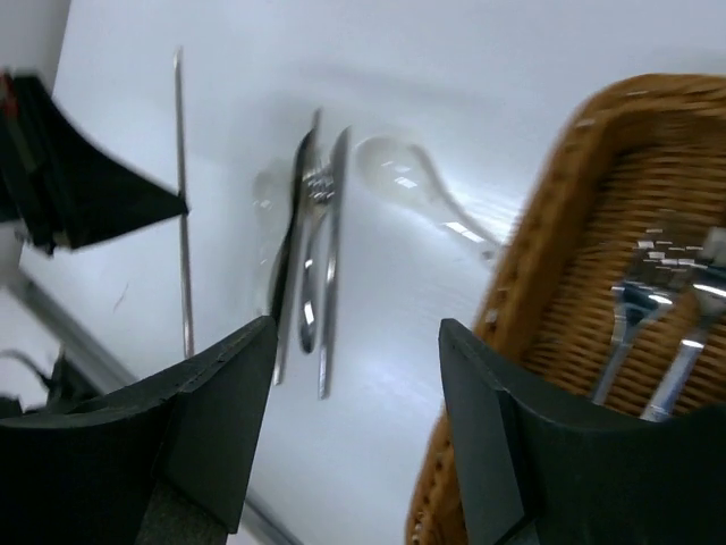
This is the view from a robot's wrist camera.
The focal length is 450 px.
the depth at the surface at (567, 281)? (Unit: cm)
I'd estimate 25.8 centimeters.
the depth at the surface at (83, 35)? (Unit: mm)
Close to 566 millimeters.
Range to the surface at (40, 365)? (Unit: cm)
Its depth is about 60.1 centimeters.
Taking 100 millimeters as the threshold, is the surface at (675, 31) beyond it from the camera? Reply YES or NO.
YES
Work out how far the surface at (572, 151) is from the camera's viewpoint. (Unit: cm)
About 20.9 centimeters.
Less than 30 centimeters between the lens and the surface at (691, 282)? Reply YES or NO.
YES
